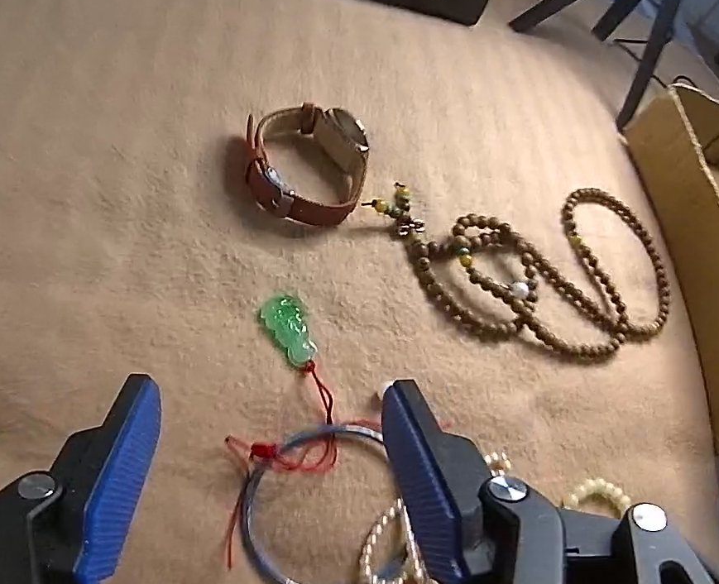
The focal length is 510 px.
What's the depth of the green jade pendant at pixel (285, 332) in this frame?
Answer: 20.3 centimetres
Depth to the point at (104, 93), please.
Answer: 21.6 centimetres
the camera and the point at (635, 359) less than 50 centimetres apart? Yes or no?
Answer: Yes
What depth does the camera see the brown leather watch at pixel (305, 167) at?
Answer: 23.9 centimetres
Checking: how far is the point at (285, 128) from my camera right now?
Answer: 23.6 centimetres
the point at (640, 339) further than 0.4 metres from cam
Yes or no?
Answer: No
